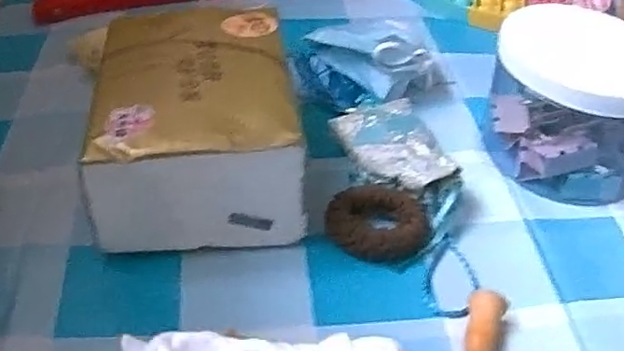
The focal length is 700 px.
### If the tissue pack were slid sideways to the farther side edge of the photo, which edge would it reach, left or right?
right

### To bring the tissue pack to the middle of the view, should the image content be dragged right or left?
right

